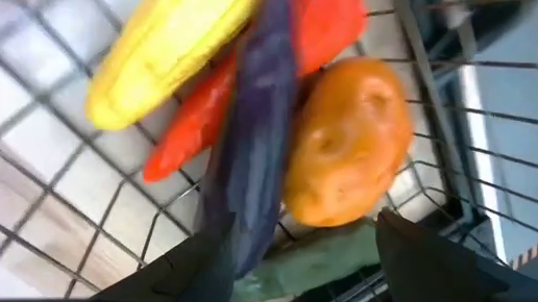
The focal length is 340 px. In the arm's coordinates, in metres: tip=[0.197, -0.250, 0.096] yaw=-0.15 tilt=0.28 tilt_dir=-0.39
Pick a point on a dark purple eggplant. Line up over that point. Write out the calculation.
Dark purple eggplant: pixel (242, 180)
Going straight down, the gripper lands at: (276, 167)
Gap right in the image: about -0.016 m
Gap up in the image: about -0.004 m
Image right, in the arm's axes = (cos(yaw), sin(yaw)) = (cos(-0.15), sin(-0.15)) = (0.989, -0.149)
Image up, in the arm's axes = (-sin(yaw), cos(yaw)) = (0.149, 0.989)
Move = gap right * image right + gap up * image up = -0.016 * (0.989, -0.149) + (-0.004) * (0.149, 0.989) = (-0.016, -0.002) m
Goal = tip + move = (0.197, -0.250) + (-0.016, -0.002) = (0.181, -0.252) m
Distance to move = sqrt((-0.016)^2 + (-0.002)^2) = 0.016 m
Lined up before the move (within 0.02 m)? 0.016 < 0.02, so yes
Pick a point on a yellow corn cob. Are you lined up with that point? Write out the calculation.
Yellow corn cob: pixel (187, 19)
Going straight down, the gripper lands at: (276, 167)
Gap right in the image: about -0.033 m
Gap up in the image: about 0.063 m
Image right, in the arm's axes = (cos(yaw), sin(yaw)) = (cos(-0.15), sin(-0.15)) = (0.989, -0.149)
Image up, in the arm's axes = (-sin(yaw), cos(yaw)) = (0.149, 0.989)
Move = gap right * image right + gap up * image up = -0.033 * (0.989, -0.149) + 0.063 * (0.149, 0.989) = (-0.023, 0.067) m
Goal = tip + move = (0.197, -0.250) + (-0.023, 0.067) = (0.174, -0.183) m
Distance to move = sqrt((-0.023)^2 + 0.067^2) = 0.071 m
Lined up (within 0.02 m)? 0.071 >= 0.02, so no
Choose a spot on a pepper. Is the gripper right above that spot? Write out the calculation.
Pepper: pixel (328, 7)
Going straight down, the gripper lands at: (276, 167)
Gap right in the image: about 0.030 m
Gap up in the image: about 0.067 m
Image right, in the arm's axes = (cos(yaw), sin(yaw)) = (cos(-0.15), sin(-0.15)) = (0.989, -0.149)
Image up, in the arm's axes = (-sin(yaw), cos(yaw)) = (0.149, 0.989)
Move = gap right * image right + gap up * image up = 0.030 * (0.989, -0.149) + 0.067 * (0.149, 0.989) = (0.040, 0.062) m
Goal = tip + move = (0.197, -0.250) + (0.040, 0.062) = (0.237, -0.188) m
Distance to move = sqrt(0.040^2 + 0.062^2) = 0.074 m
Lined up (within 0.02 m)? 0.074 >= 0.02, so no
